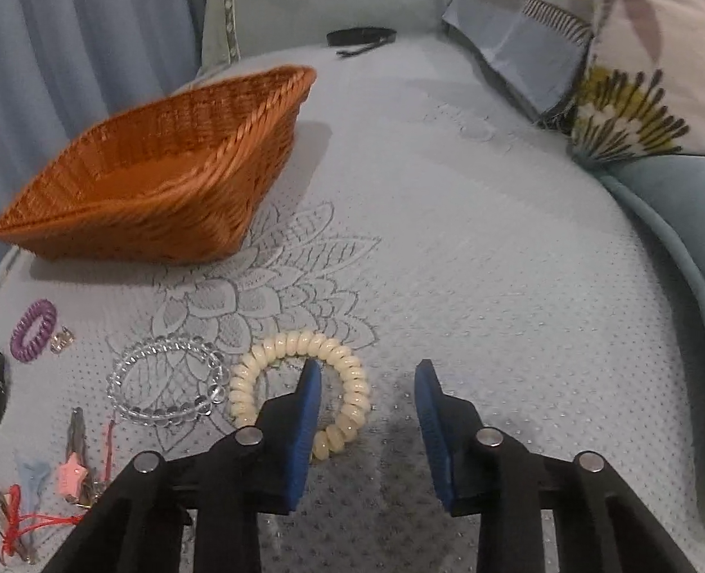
The spot at (106, 287) is how far from the camera? Answer in cm. No need to be exact. Return JSON. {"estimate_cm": 19}
17 cm — is the spot at (301, 555) closer than that to the camera? Return JSON. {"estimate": true}
Quick one: depth of the spot at (276, 305)? Answer in cm. No need to be exact. Return JSON. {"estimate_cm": 16}
What's the distance from my viewpoint to the spot at (257, 212)? Answer in cm. No need to be exact. Return JSON. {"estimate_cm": 21}
So how much further back is the spot at (522, 94) than the spot at (283, 557), then? Answer in cm. No need to be exact. Return JSON. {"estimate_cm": 23}
Need depth of the spot at (523, 351) from the camera. Answer in cm. No need to be exact. Return JSON. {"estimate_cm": 14}
